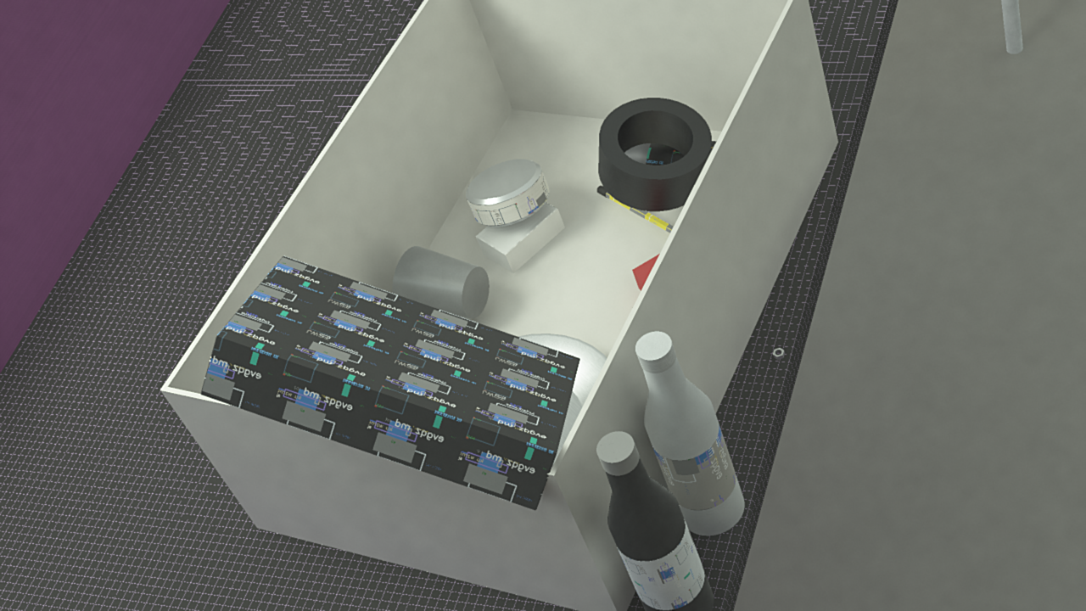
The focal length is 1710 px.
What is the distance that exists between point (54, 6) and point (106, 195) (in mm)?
240

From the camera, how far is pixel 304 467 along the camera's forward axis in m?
1.520

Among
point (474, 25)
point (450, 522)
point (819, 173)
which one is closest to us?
point (450, 522)

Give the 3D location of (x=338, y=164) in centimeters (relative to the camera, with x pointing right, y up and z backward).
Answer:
(-20.4, 14.0, -170.0)

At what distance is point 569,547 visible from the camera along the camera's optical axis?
142.1cm

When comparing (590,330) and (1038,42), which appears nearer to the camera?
(590,330)

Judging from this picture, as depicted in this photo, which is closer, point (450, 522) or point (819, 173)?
point (450, 522)

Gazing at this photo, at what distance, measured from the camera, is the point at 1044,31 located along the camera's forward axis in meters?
3.025

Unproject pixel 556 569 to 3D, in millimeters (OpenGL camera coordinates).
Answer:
(11, -226, -1465)

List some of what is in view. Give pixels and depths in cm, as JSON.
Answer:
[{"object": "cup", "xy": [441, 282], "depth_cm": 173.4}]

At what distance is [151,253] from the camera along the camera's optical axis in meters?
2.002

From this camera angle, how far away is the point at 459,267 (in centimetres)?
173.9

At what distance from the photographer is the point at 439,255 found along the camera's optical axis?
1.759 meters

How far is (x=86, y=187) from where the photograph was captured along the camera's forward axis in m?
2.057

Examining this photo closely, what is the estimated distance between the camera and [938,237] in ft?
9.113

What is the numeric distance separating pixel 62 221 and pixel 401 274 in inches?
19.94

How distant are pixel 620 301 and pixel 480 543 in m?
0.353

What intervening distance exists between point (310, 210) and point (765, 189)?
44.2cm
